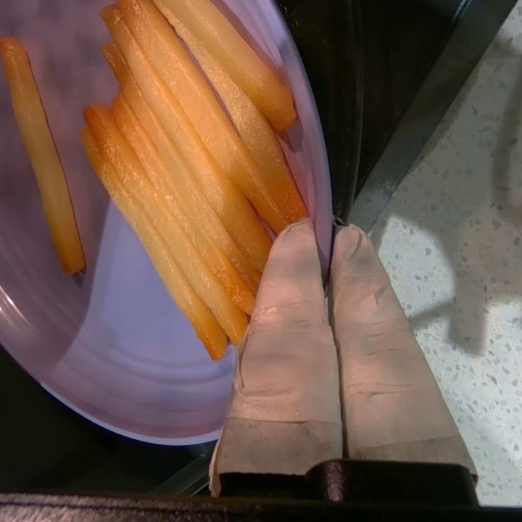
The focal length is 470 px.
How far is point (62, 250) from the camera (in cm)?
20.0
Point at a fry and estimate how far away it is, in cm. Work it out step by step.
Pixel: (15, 60)
Opposite edges: (8, 37), (77, 272)
Size in pixels = √((77 − 8)² + (272 − 37)²) = 245 px
Actual size ≈ 9.8 cm
Depth = focal length × actual size ÷ size in pixels = 470 × 9.8 ÷ 245 = 18.8 cm
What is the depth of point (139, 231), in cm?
17.0
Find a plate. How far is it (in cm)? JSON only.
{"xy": [92, 328], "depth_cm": 20.8}
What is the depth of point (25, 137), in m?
0.192
